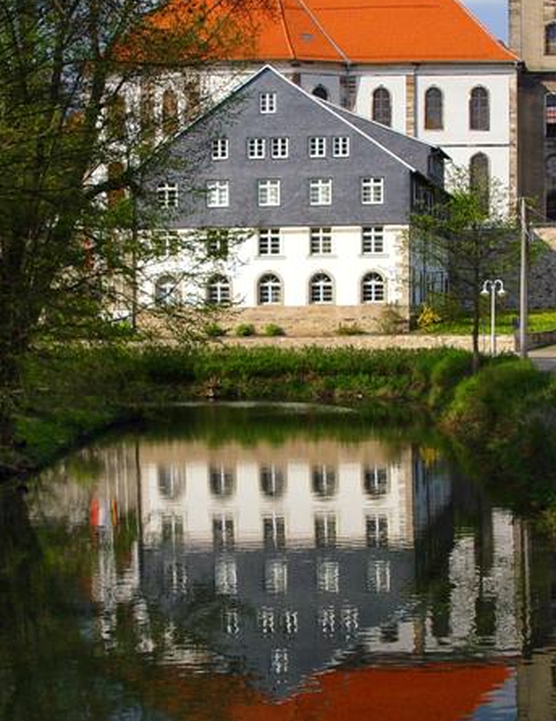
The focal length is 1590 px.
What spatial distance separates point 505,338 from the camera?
60186 millimetres

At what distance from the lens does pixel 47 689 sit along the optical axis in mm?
11673

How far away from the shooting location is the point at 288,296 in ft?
207

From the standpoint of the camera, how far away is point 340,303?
6287 centimetres

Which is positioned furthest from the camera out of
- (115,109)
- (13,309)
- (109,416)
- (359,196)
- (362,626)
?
(359,196)

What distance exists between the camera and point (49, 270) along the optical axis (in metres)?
21.6

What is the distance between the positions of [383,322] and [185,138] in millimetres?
35136

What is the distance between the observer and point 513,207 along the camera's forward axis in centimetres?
6713

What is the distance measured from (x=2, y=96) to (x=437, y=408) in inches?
894

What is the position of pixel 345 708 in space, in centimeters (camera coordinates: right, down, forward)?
(47, 244, 1119)

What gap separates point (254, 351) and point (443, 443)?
19188mm

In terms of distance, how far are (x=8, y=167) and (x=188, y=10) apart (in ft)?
33.9

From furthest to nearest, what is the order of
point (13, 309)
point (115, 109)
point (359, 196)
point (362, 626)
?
point (359, 196)
point (115, 109)
point (13, 309)
point (362, 626)

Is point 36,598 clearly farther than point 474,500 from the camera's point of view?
No

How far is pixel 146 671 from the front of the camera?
12.3 metres

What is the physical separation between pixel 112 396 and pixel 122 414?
19906mm

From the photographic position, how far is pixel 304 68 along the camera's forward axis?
78.3m

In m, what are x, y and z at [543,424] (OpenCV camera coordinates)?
(3.92, 0.94, 23.42)

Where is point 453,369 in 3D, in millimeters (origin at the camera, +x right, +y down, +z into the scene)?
(4639, 234, 42065)

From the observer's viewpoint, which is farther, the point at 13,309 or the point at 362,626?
the point at 13,309

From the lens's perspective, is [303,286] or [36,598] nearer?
[36,598]

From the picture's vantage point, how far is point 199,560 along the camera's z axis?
18.8m

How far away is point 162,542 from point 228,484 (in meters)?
6.67
